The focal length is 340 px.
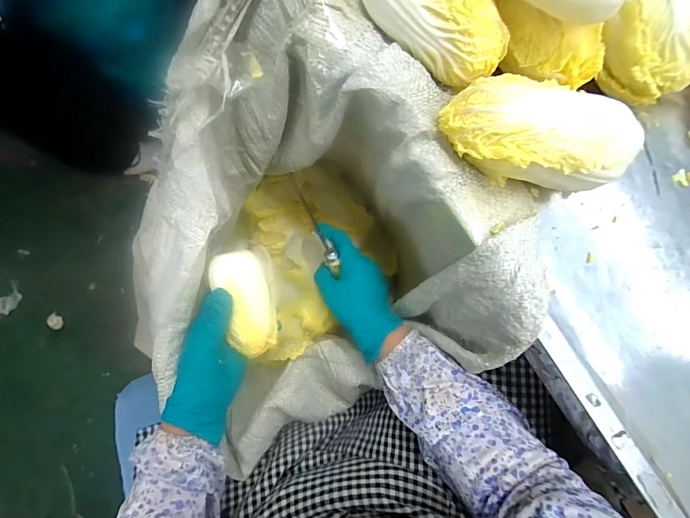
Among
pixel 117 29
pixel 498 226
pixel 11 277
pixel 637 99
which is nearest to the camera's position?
pixel 498 226

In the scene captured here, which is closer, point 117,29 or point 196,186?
point 196,186

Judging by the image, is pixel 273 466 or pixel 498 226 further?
pixel 273 466

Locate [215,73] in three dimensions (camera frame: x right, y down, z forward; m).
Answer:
(-0.116, -0.166, 0.309)

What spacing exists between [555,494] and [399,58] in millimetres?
362

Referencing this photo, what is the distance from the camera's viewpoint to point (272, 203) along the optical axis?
23.39 inches

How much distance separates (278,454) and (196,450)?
0.139m

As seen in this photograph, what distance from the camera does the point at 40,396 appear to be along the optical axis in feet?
3.340

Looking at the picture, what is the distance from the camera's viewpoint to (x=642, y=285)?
1.002 feet

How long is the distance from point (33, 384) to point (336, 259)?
1177 millimetres

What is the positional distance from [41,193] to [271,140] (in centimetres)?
106.6

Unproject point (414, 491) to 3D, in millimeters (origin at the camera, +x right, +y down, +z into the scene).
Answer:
(72, 241, 358)

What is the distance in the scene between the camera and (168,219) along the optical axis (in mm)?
351

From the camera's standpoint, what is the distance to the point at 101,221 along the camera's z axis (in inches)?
40.95

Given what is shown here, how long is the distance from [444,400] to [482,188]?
0.204m

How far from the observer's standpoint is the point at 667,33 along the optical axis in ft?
0.850

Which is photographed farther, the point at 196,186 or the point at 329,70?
the point at 196,186

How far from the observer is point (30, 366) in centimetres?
103.4

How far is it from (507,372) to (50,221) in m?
1.287

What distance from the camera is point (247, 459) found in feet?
1.364

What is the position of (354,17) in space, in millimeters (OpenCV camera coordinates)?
(8, -199, 284)

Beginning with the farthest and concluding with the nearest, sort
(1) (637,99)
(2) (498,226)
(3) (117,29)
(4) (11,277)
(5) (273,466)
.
(4) (11,277) > (3) (117,29) > (5) (273,466) > (1) (637,99) > (2) (498,226)

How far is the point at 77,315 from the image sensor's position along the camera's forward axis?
3.470 ft
